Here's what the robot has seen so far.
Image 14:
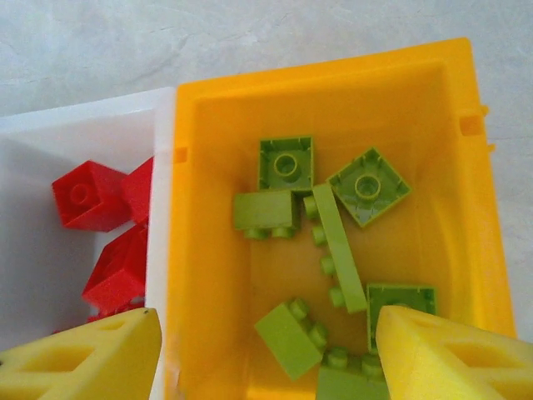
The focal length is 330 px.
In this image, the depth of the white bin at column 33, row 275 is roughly 19.1cm.
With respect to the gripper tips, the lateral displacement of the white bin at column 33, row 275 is 13.7cm left.
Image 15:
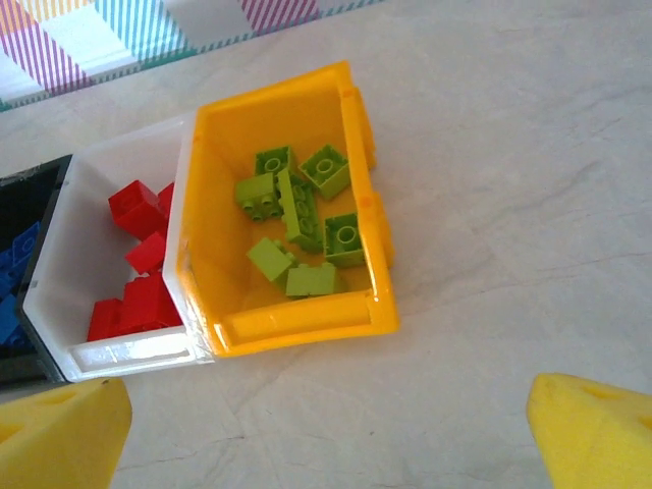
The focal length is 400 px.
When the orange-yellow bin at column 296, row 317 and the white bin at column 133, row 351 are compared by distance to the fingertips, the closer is the orange-yellow bin.
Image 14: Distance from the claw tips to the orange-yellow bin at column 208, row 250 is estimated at 6.2cm.
